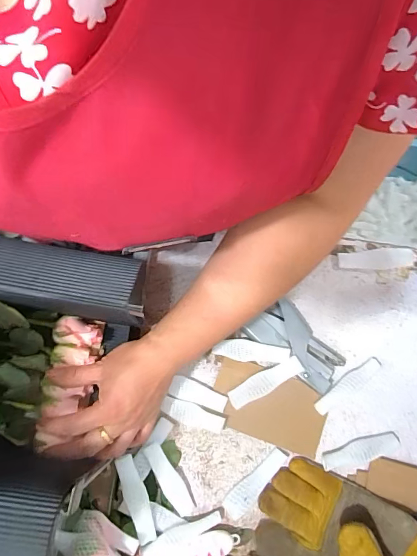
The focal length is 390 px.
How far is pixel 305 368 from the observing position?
0.435 meters

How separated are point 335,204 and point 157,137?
16.0cm

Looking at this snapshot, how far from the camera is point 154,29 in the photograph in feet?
0.459

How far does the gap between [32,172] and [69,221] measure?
0.037 m

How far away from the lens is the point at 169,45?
144mm

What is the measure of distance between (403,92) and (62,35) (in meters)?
0.149

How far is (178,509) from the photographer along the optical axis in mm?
422

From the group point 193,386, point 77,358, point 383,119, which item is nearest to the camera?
point 383,119

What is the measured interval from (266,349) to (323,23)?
346 mm

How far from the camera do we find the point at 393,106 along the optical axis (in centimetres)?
18.9

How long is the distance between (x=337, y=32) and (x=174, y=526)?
0.456 metres

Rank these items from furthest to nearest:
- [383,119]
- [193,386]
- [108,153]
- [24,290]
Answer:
[193,386]
[24,290]
[383,119]
[108,153]

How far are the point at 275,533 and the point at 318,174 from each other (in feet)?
1.272

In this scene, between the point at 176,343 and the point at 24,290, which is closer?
the point at 24,290

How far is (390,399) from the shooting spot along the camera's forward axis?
0.460 meters

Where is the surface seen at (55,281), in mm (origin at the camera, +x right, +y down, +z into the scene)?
(-115, 3, 291)

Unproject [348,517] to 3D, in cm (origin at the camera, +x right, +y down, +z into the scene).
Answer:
(15.4, 26.3, 41.0)

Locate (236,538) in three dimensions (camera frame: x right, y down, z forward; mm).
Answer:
(31, 284, 406)

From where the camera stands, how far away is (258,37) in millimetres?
144

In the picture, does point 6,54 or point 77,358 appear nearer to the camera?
point 6,54

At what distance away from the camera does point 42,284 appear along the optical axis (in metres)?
0.287

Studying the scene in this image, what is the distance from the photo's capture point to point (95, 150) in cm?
16.9
